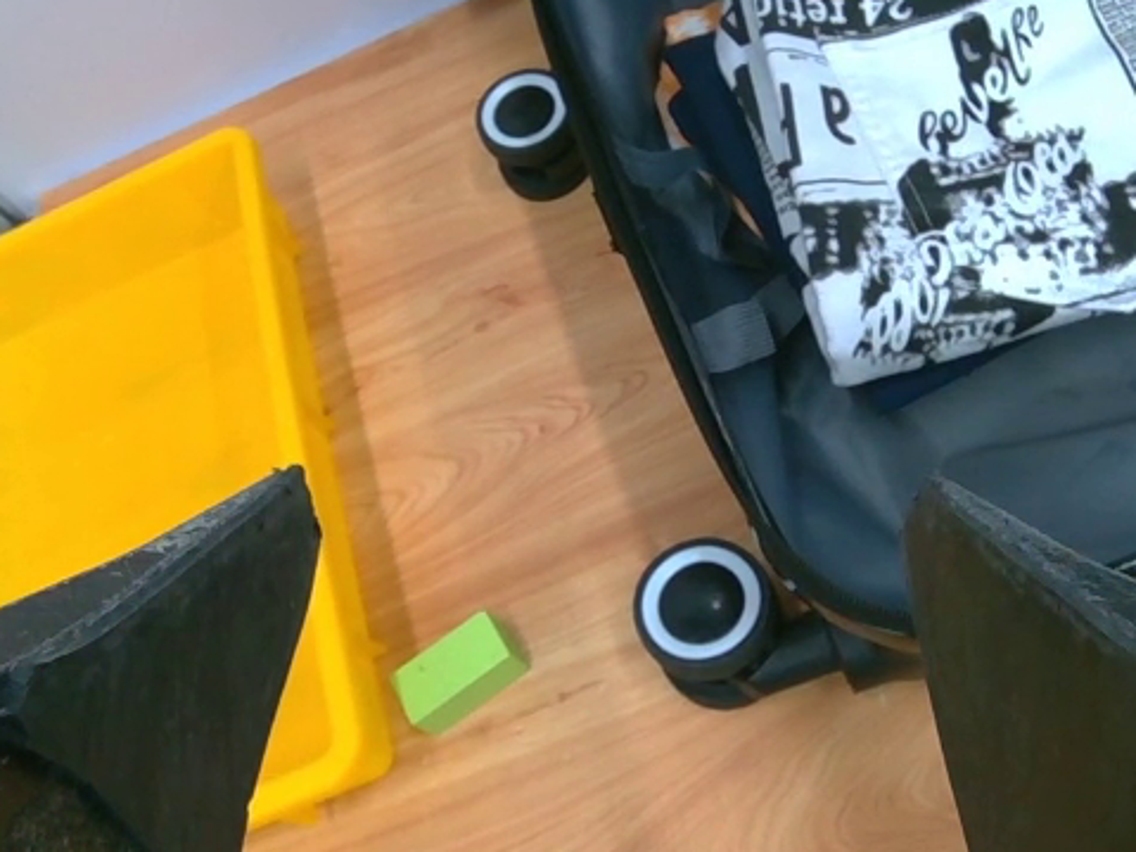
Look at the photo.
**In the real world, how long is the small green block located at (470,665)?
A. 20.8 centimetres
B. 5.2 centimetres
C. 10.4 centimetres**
B

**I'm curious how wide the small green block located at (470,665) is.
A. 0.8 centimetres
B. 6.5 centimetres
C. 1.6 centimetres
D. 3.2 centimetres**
D

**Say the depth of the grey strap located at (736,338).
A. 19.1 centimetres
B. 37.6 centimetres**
B

